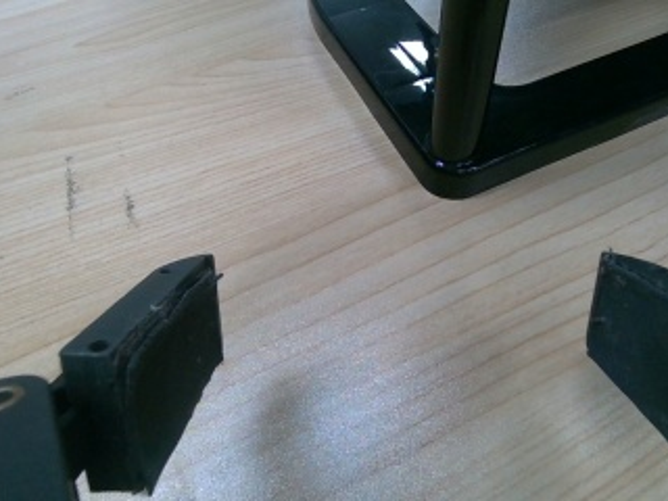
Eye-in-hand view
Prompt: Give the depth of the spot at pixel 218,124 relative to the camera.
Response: 18.8 centimetres

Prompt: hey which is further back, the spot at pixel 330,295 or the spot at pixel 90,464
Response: the spot at pixel 330,295

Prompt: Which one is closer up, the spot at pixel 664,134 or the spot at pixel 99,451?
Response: the spot at pixel 99,451

